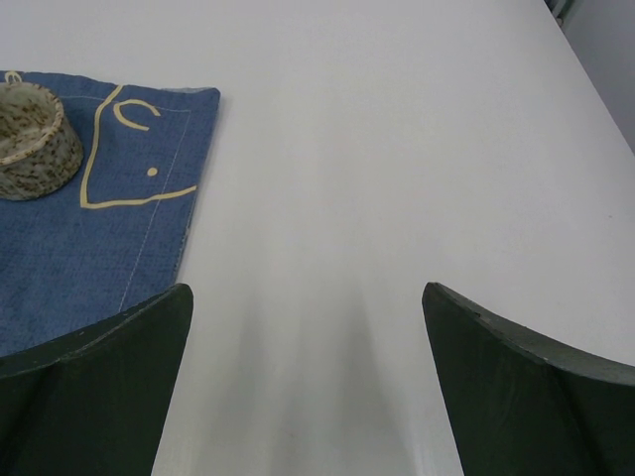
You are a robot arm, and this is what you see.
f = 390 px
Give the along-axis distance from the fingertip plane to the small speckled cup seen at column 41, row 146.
10.7 centimetres

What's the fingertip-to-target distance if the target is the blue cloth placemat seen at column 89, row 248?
15.6 centimetres

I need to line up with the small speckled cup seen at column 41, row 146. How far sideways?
left: 15.8 centimetres

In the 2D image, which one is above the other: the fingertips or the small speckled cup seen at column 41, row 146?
the small speckled cup seen at column 41, row 146

